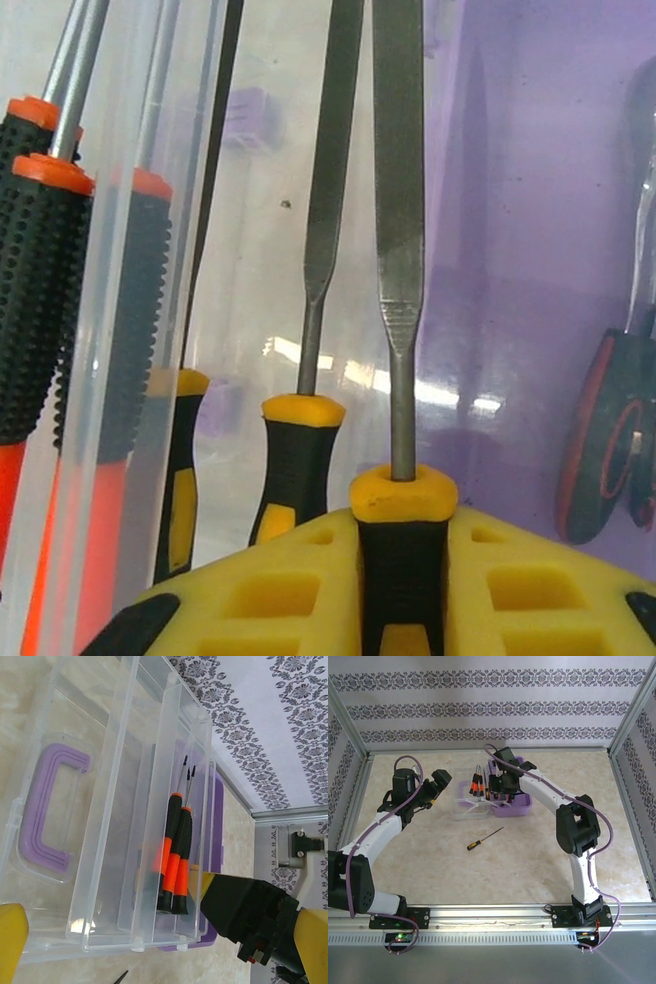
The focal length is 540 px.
To point the jaws dead-on at the yellow-handled screwdriver at (398, 315), how much should they move horizontally and vertically in the gripper's own frame? Give it in inches.
Left 0.0 inches / up 1.4 inches.
Is the yellow-handled screwdriver at (398, 315) beyond where the jaws end up after a 1 inch advance along their pointing direction?
Nope.
